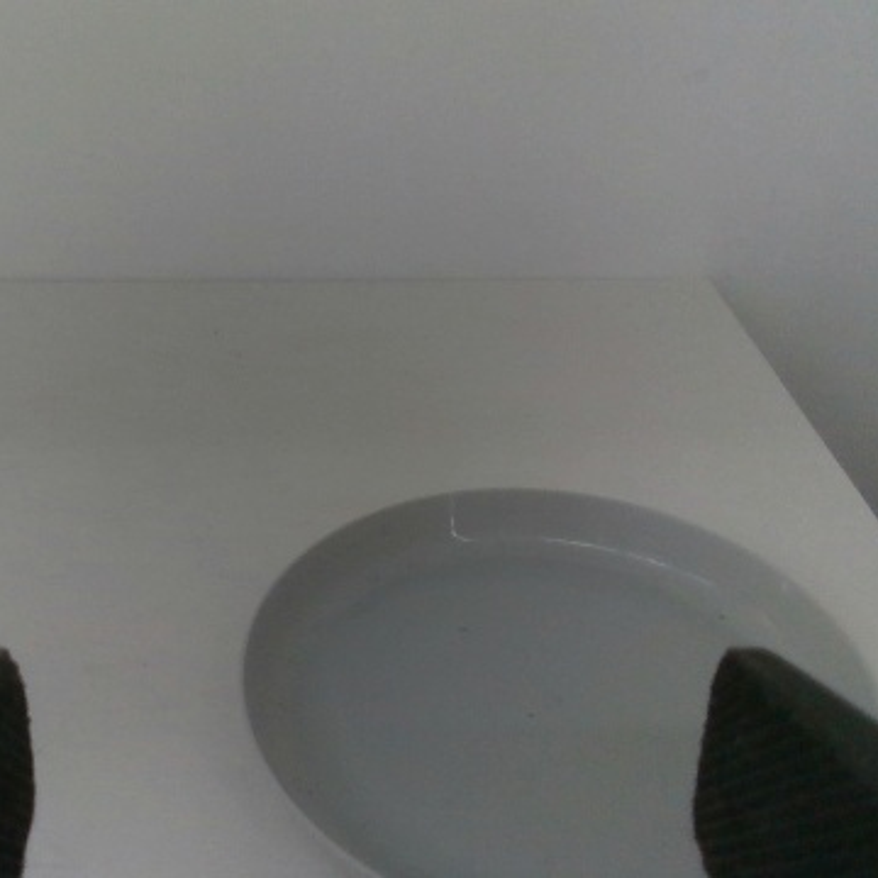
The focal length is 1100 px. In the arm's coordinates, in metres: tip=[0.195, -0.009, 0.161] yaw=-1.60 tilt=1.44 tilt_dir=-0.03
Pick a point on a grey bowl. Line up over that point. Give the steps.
Grey bowl: pixel (564, 659)
Going straight down, the gripper lands: below the picture
Gap right in the picture ≈ 0.076 m
Gap up in the picture ≈ 0.193 m
Picture right, in the arm's axes = (cos(yaw), sin(yaw)) = (cos(-1.60), sin(-1.60)) = (-0.029, -1.000)
Picture up, in the arm's axes = (-sin(yaw), cos(yaw)) = (1.000, -0.029)
Move = gap right × picture right + gap up × picture up = 0.076 × (-0.029, -1.000) + 0.193 × (1.000, -0.029) = (0.191, -0.082) m
Goal = tip + move = (0.195, -0.009) + (0.191, -0.082) = (0.386, -0.091) m
Distance to move = √(0.191² + (-0.082)²) = 0.208 m
Already lined up (within 0.02 m)? 0.208 ≥ 0.02, so no
